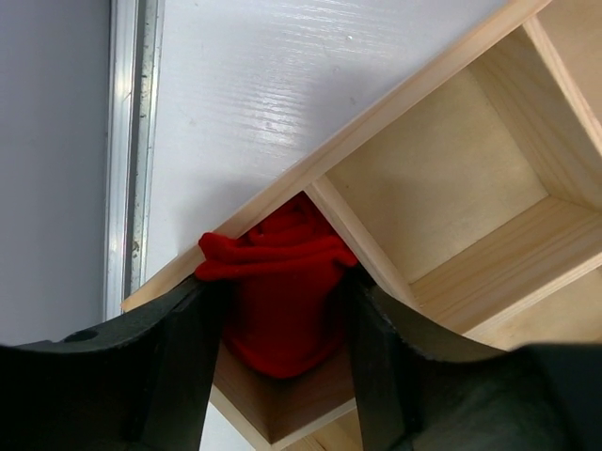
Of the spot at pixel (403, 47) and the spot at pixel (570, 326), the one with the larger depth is the spot at pixel (570, 326).
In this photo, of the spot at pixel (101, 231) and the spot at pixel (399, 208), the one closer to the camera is the spot at pixel (399, 208).
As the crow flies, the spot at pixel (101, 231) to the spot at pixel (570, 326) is 0.251 meters.
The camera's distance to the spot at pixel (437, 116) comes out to 0.152 meters.
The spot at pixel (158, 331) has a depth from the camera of 0.081 meters.
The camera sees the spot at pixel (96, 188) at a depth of 0.203 meters.
